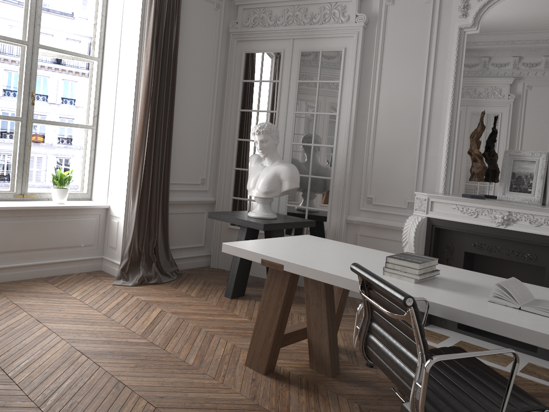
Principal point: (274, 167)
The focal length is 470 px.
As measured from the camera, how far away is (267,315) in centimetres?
290

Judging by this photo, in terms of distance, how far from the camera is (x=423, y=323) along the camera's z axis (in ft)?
6.93

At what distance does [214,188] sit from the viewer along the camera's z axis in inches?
220

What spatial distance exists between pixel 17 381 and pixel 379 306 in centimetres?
208

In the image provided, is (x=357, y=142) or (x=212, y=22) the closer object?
(x=357, y=142)

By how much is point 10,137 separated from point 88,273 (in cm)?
349

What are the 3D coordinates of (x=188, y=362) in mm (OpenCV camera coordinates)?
(-537, 1227, 2978)

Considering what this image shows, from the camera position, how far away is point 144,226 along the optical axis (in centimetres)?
471

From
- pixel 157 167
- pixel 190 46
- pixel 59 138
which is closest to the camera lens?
pixel 157 167

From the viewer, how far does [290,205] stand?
5.08 metres

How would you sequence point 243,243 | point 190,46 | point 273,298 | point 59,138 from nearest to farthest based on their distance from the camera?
point 273,298 → point 243,243 → point 190,46 → point 59,138

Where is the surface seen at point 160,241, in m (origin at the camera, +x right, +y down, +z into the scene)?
(-1.19, 0.76, 4.91)

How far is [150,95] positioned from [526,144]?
3.44 meters

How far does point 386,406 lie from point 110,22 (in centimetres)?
445

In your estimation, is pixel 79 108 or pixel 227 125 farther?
pixel 79 108

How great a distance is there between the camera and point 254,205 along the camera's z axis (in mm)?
5287

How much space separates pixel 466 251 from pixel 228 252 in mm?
2119

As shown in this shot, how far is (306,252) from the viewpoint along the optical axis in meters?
3.00

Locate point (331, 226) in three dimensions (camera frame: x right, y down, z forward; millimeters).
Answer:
(588, 603, 4877)

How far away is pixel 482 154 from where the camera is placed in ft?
13.7

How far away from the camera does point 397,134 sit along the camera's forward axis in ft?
15.3

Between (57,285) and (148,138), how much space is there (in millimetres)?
1600

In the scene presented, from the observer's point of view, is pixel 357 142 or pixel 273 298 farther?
pixel 357 142
